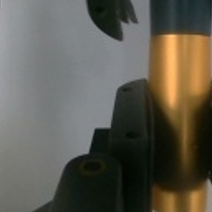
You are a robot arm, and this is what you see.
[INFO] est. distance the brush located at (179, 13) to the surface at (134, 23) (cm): 7.2
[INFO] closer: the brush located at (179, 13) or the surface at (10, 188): brush located at (179, 13)
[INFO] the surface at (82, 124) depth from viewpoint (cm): 15.5
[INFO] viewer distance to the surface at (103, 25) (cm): 9.6
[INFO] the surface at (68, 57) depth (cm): 15.5
